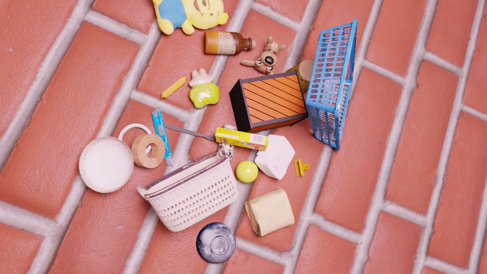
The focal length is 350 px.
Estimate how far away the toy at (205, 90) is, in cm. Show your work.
Edge pixels: (200, 68), (200, 108)
Real size ≈ 11.9 cm
Size in the image = 108 - 68 = 40 px
Depth = focal length · real size / size in the image = 350 · 11.9 / 40 = 104.1 cm
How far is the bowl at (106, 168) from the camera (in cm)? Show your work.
Edge pixels: (105, 136), (105, 193)
Real size ≈ 15.1 cm
Size in the image = 193 - 136 = 57 px
Depth = focal length · real size / size in the image = 350 · 15.1 / 57 = 92.7 cm
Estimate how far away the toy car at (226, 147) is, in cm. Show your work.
Edge pixels: (230, 125), (223, 155)
Real size ≈ 9.2 cm
Size in the image = √((230 - 223)² + (155 - 125)²) = 31 px
Depth = focal length · real size / size in the image = 350 · 9.2 / 31 = 103.9 cm
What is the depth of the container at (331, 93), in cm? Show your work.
Edge pixels: (355, 18), (331, 146)
Real size ≈ 36.7 cm
Size in the image = √((355 - 331)² + (146 - 18)²) = 130 px
Depth = focal length · real size / size in the image = 350 · 36.7 / 130 = 98.8 cm
